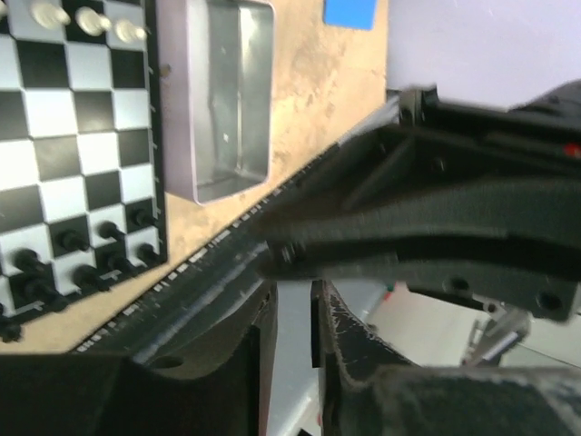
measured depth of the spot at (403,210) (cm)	13.7
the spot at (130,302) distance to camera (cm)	41.1
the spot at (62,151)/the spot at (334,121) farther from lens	spot at (334,121)
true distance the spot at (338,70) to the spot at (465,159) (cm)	52.1
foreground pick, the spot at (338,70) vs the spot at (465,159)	spot at (465,159)
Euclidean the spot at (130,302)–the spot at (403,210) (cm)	35.3
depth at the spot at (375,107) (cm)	77.4
